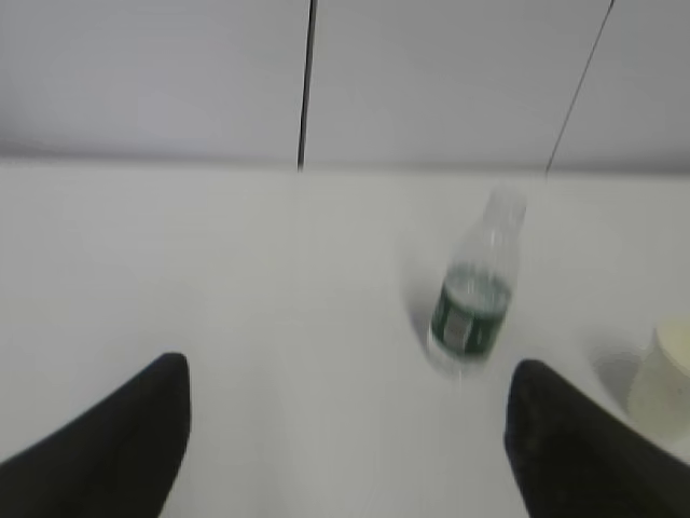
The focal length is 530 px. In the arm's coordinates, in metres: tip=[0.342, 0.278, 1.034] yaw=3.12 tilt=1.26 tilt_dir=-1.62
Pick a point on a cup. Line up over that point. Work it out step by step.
Cup: at (667, 378)
Where the gripper would land: below the image
Error right in the image ≈ 0.258 m
Error up in the image ≈ 0.179 m
Image right, in the arm's axes = (cos(yaw), sin(yaw)) = (cos(3.12), sin(3.12)) = (-1.000, 0.022)
Image up, in the arm's axes = (-sin(yaw), cos(yaw)) = (-0.022, -1.000)
Move = error right × image right + error up × image up = 0.258 × (-1.000, 0.022) + 0.179 × (-0.022, -1.000) = (-0.262, -0.173) m
New position = tip + move = (0.342, 0.278) + (-0.262, -0.173) = (0.080, 0.105) m
Distance to move = √((-0.262)² + (-0.173)²) = 0.314 m
Lined up before the move (within 0.02 m)? 0.314 ≥ 0.02, so no
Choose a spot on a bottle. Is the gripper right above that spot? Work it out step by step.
Bottle: at (474, 292)
Where the gripper would land: below the image
Error right in the image ≈ 0.115 m
Error up in the image ≈ 0.231 m
Image right, in the arm's axes = (cos(yaw), sin(yaw)) = (cos(3.12), sin(3.12)) = (-1.000, 0.022)
Image up, in the arm's axes = (-sin(yaw), cos(yaw)) = (-0.022, -1.000)
Move = error right × image right + error up × image up = 0.115 × (-1.000, 0.022) + 0.231 × (-0.022, -1.000) = (-0.120, -0.228) m
New position = tip + move = (0.342, 0.278) + (-0.120, -0.228) = (0.222, 0.050) m
Distance to move = √((-0.120)² + (-0.228)²) = 0.258 m
Lined up (within 0.02 m)? 0.258 ≥ 0.02, so no
